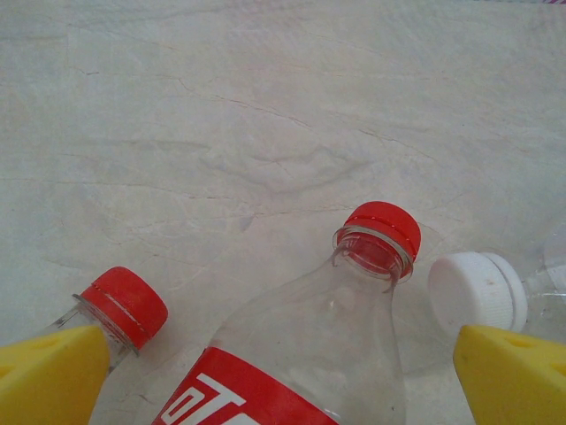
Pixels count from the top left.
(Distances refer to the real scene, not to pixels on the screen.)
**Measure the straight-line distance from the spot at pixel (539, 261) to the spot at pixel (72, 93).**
About 30.3 cm, straight-line.

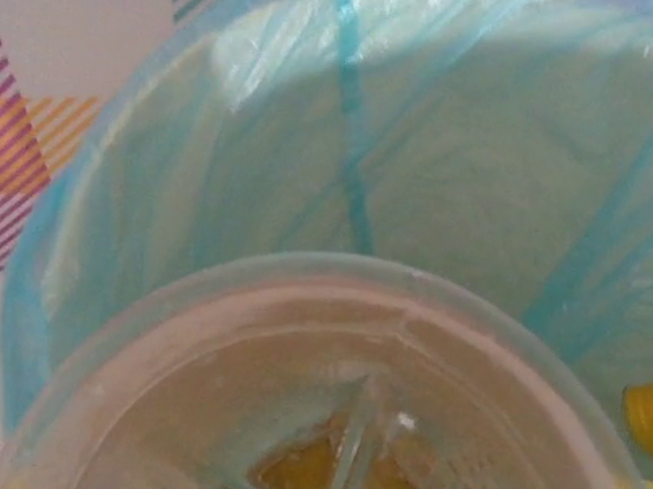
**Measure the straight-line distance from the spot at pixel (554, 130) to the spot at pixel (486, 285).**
About 9.3 cm, straight-line.

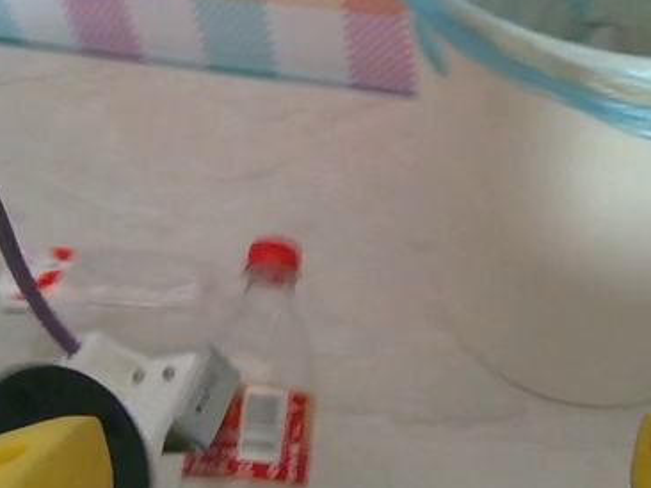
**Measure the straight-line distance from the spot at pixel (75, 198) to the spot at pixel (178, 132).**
About 12.0 cm, straight-line.

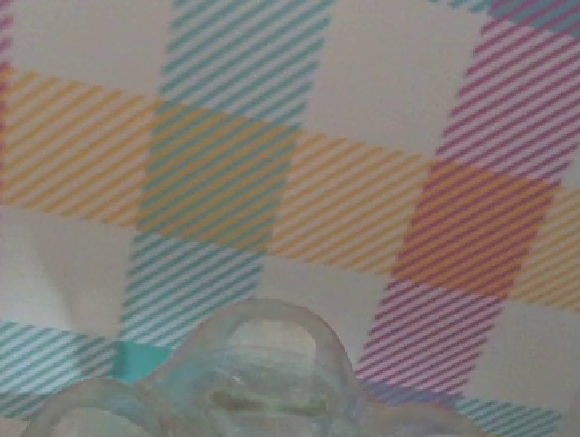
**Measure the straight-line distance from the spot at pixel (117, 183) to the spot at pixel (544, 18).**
About 27.2 cm, straight-line.

